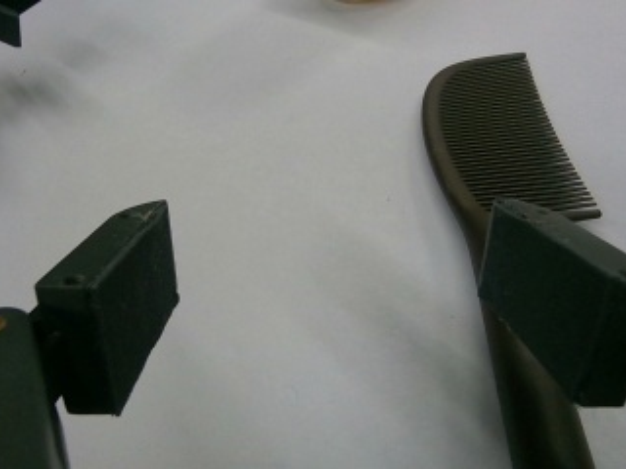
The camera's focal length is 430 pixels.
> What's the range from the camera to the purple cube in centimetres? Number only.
not in frame
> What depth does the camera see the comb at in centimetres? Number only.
17.8
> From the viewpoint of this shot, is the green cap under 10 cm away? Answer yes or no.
green cap not visible
